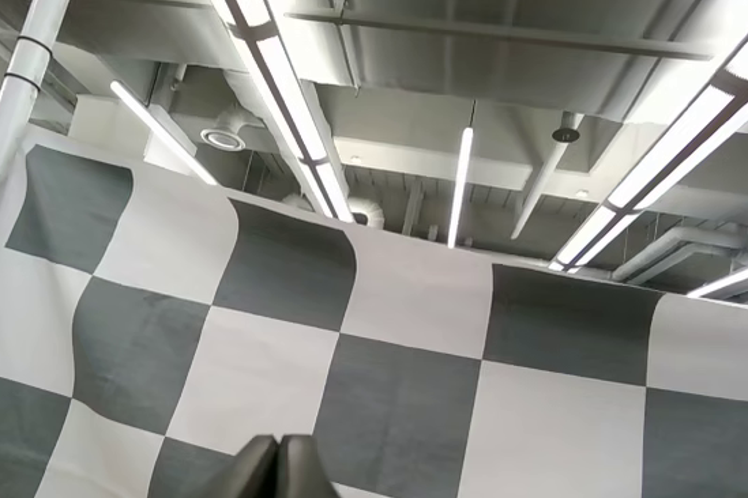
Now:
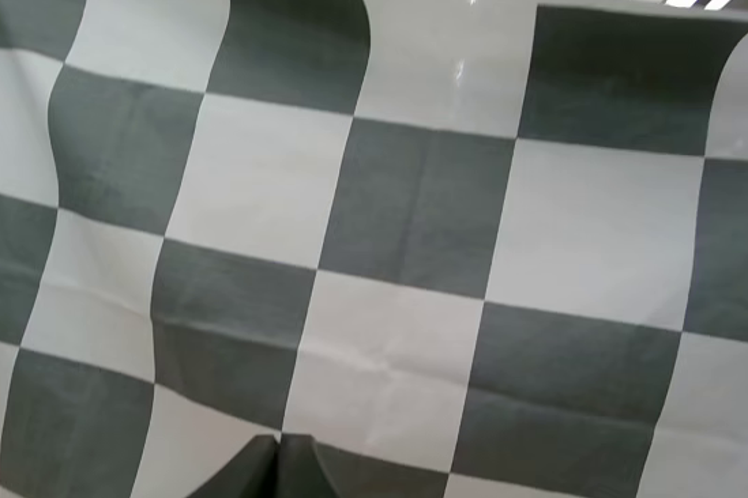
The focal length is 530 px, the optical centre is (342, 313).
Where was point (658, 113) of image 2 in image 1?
[604, 346]
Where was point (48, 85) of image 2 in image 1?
[77, 293]
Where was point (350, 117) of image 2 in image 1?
[337, 333]
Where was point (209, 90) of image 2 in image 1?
[214, 303]
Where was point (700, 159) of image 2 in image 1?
[643, 389]
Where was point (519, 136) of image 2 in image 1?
[484, 358]
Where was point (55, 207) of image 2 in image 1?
[68, 397]
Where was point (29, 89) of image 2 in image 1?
[60, 295]
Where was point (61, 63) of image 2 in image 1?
[90, 275]
